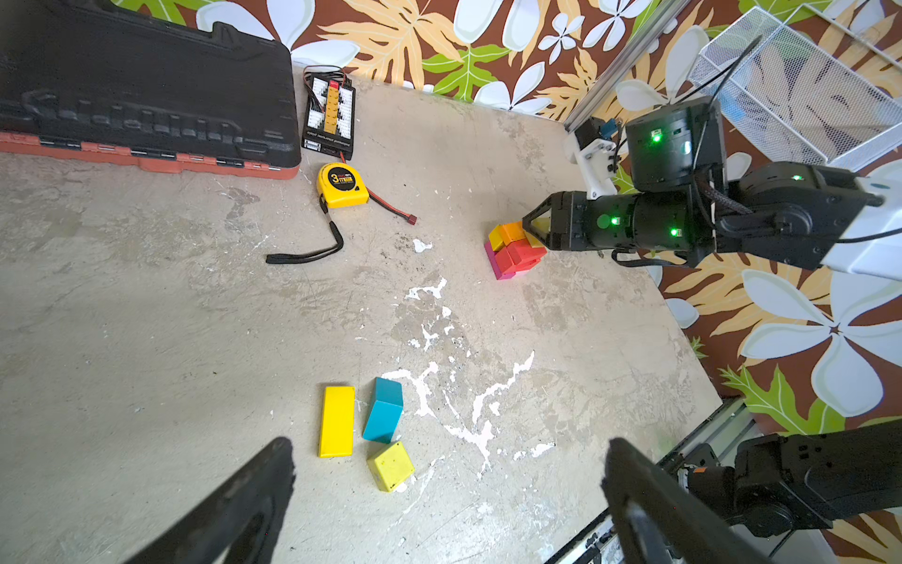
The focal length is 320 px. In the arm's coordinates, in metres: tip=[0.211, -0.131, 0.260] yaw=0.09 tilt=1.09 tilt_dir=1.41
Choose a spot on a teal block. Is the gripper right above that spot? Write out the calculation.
Teal block: pixel (384, 410)
Going straight down, the gripper lands at: (325, 484)
Error right in the picture ≈ 0.041 m
Error up in the picture ≈ 0.058 m
Picture right, in the arm's axes = (cos(yaw), sin(yaw)) = (cos(0.09), sin(0.09)) = (0.996, 0.090)
Picture up, in the arm's axes = (-sin(yaw), cos(yaw)) = (-0.090, 0.996)
Move = error right × picture right + error up × picture up = 0.041 × (0.996, 0.090) + 0.058 × (-0.090, 0.996) = (0.036, 0.061) m
New position = tip + move = (0.211, -0.131) + (0.036, 0.061) = (0.247, -0.070) m
Length of the move = √(0.036² + 0.061²) = 0.071 m
Lined up (within 0.02 m)? 0.071 ≥ 0.02, so no
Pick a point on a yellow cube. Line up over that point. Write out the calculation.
Yellow cube: pixel (390, 466)
Going straight down, the gripper lands at: (325, 484)
Error right in the picture ≈ 0.051 m
Error up in the picture ≈ 0.012 m
Picture right, in the arm's axes = (cos(yaw), sin(yaw)) = (cos(0.09), sin(0.09)) = (0.996, 0.090)
Picture up, in the arm's axes = (-sin(yaw), cos(yaw)) = (-0.090, 0.996)
Move = error right × picture right + error up × picture up = 0.051 × (0.996, 0.090) + 0.012 × (-0.090, 0.996) = (0.050, 0.017) m
New position = tip + move = (0.211, -0.131) + (0.050, 0.017) = (0.261, -0.114) m
Length of the move = √(0.050² + 0.017²) = 0.053 m
Already lined up (within 0.02 m)? 0.053 ≥ 0.02, so no
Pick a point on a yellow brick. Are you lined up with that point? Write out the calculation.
Yellow brick: pixel (336, 422)
Going straight down, the gripper lands at: (325, 484)
Error right in the picture ≈ -0.001 m
Error up in the picture ≈ 0.046 m
Picture right, in the arm's axes = (cos(yaw), sin(yaw)) = (cos(0.09), sin(0.09)) = (0.996, 0.090)
Picture up, in the arm's axes = (-sin(yaw), cos(yaw)) = (-0.090, 0.996)
Move = error right × picture right + error up × picture up = -0.001 × (0.996, 0.090) + 0.046 × (-0.090, 0.996) = (-0.005, 0.046) m
New position = tip + move = (0.211, -0.131) + (-0.005, 0.046) = (0.206, -0.085) m
Length of the move = √((-0.005)² + 0.046²) = 0.046 m
Lined up (within 0.02 m)? 0.046 ≥ 0.02, so no
